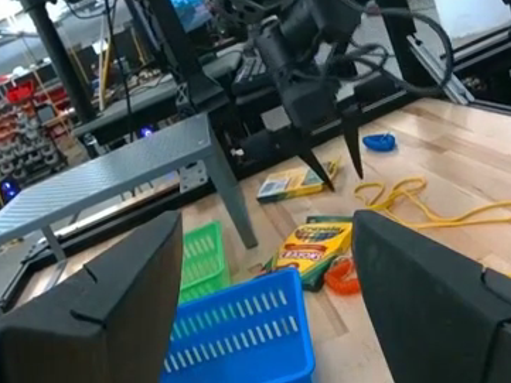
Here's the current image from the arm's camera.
The gap from the gripper tips to the blue basket seen at x=239, y=341 is around 294 mm.
